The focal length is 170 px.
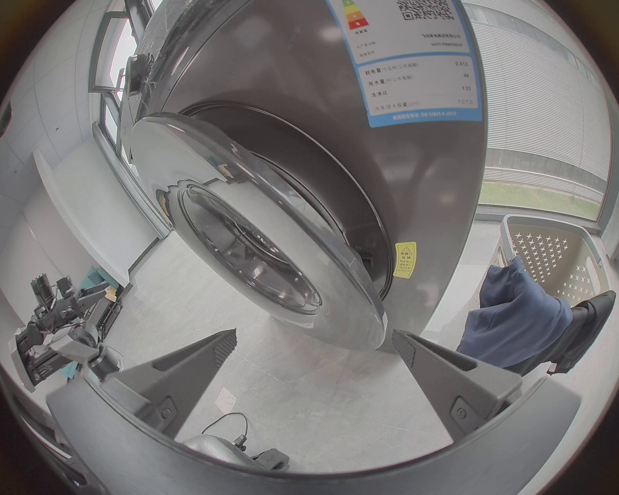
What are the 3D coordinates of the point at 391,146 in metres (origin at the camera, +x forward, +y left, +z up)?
(0.087, -0.050, 0.062)

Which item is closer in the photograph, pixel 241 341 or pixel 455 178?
pixel 455 178

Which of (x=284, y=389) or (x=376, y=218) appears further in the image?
(x=284, y=389)

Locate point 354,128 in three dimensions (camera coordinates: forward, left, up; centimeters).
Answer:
(8.9, -2.7, 7.4)

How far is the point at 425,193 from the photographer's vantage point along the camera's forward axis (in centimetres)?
9.9

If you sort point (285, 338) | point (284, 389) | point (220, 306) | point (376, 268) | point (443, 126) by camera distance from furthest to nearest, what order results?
point (220, 306) > point (285, 338) > point (284, 389) > point (376, 268) > point (443, 126)

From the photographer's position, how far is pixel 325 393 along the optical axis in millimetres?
432

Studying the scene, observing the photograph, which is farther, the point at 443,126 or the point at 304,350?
the point at 304,350

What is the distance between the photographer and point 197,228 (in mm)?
316

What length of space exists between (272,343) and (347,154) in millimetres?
717

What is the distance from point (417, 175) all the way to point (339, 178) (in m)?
0.056

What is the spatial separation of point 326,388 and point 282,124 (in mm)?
649

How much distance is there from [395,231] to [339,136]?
0.089 metres

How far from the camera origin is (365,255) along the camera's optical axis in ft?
0.600

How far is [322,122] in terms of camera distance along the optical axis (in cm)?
9.3

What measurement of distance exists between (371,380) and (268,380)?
370mm

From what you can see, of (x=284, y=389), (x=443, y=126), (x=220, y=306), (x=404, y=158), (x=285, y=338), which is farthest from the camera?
(x=220, y=306)

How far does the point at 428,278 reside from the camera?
0.510ft

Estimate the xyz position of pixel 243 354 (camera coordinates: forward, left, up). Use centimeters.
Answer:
(62.4, 28.7, -46.3)

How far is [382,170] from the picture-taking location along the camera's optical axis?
0.335 feet

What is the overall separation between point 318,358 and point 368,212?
579 millimetres

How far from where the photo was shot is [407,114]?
0.228 feet

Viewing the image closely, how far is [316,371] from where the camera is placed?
0.496 m
